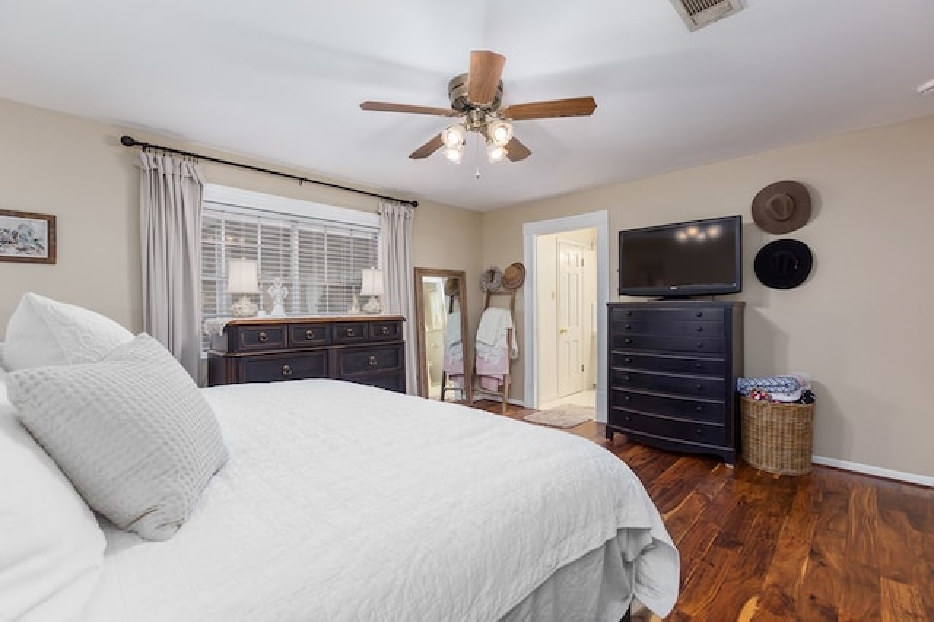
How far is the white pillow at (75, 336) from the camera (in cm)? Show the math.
Edge pixels: (0, 351), (133, 335)
True size ~ 35.3 cm
Apparent size = sqrt((133 - 0)**2 + (351 - 335)**2) = 134 px
Focal length ~ 410 px
Distance = focal length * true size / apparent size = 410 * 35.3 / 134 = 108.0 cm
